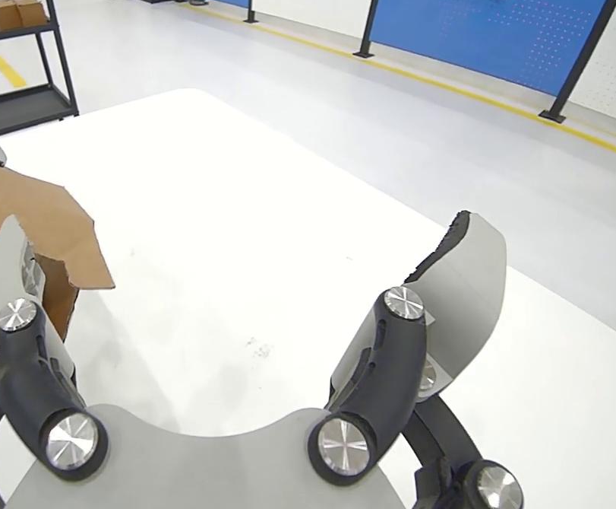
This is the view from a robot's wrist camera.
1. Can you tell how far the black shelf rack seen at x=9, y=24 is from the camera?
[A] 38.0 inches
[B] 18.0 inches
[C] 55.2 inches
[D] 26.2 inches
[A] 38.0 inches
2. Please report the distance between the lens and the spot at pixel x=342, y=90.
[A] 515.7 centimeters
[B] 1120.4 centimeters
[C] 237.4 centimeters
[C] 237.4 centimeters
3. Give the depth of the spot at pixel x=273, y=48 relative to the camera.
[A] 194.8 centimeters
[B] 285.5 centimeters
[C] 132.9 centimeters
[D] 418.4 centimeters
[B] 285.5 centimeters
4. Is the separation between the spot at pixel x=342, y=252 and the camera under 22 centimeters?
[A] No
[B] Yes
[A] No
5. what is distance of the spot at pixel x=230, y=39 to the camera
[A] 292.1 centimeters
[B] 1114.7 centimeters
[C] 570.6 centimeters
[A] 292.1 centimeters
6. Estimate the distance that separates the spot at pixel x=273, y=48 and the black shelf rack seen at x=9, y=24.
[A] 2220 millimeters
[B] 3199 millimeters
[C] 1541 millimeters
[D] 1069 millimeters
[A] 2220 millimeters
